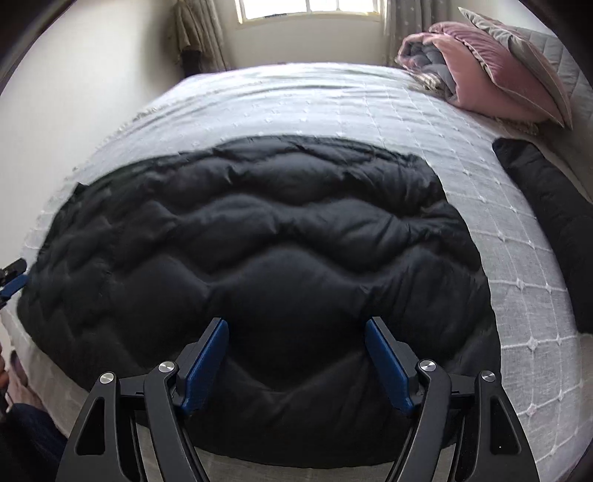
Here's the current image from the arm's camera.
Q1. does the camera sit more than 30 centimeters from the spot at pixel [190, 281]
A1. No.

Q2. How far does the spot at pixel [164, 196] lie from the point of view of this shot, in centimeters? Leave out the unit.
A2. 18.8

Q3. From this vantage point, how far off is the spot at pixel [225, 377], in centimeters? Leave out the unit.
A3. 11.0

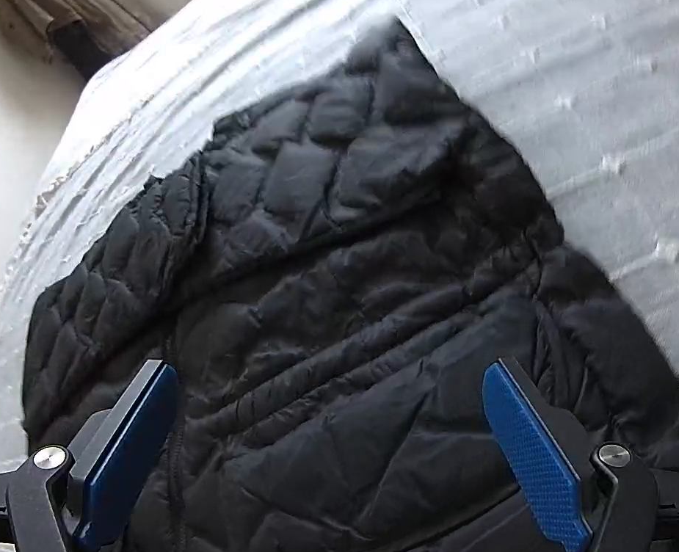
Q4. does the camera sit more than 9 centimeters from the spot at pixel [280, 484]
A4. Yes.

Q5. How far does the spot at pixel [107, 291] lie from the point of view of this shot, in centimeters? Leave out the unit.
A5. 43.6

Q6. From this vantage point, how far off is the spot at pixel [617, 428], in centimeters? Leave out the unit.
A6. 16.6

